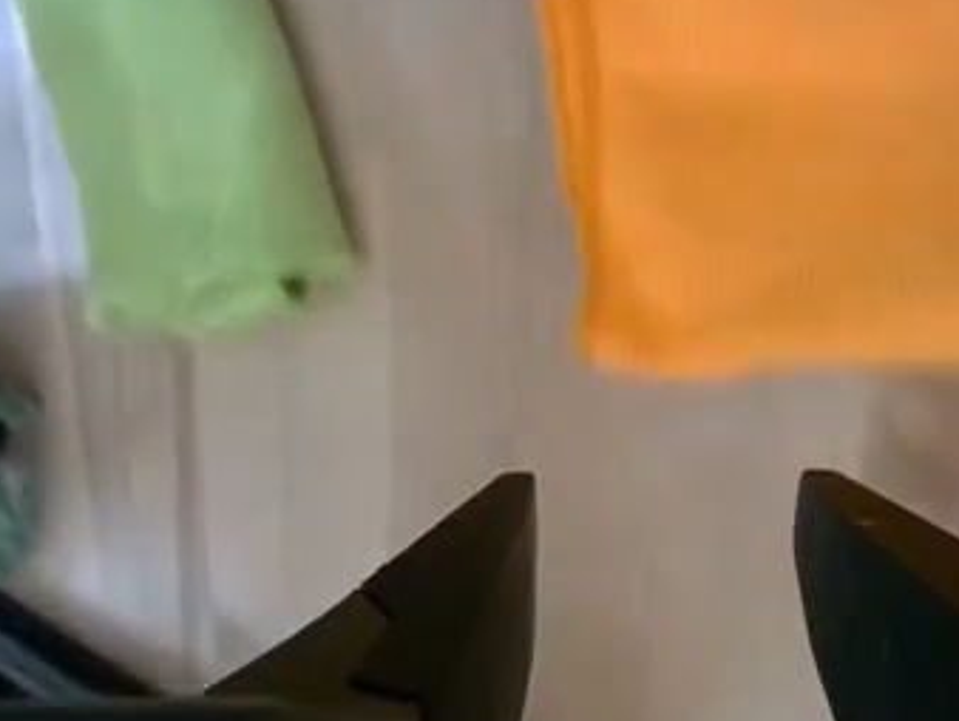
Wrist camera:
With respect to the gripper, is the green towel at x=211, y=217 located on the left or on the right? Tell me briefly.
Hmm, left.
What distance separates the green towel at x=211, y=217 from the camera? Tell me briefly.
About 27.3 centimeters.
